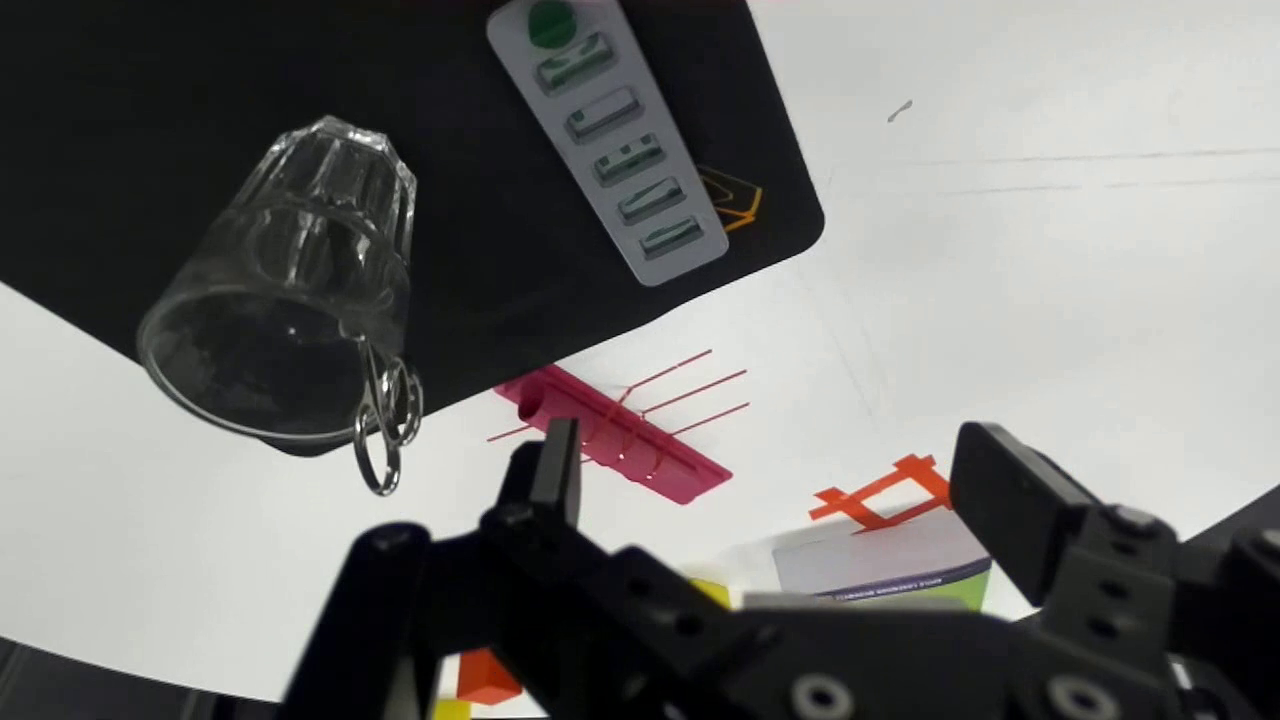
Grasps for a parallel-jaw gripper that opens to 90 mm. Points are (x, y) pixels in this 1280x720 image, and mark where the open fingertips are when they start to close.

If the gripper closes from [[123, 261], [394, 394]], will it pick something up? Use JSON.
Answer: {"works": false, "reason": "finger_hits_object"}

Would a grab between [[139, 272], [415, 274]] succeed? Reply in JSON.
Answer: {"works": true}

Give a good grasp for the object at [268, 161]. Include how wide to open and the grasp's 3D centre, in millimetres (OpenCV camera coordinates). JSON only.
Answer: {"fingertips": [[129, 339], [415, 332]], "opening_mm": 90, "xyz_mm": [-116, -8, 225]}

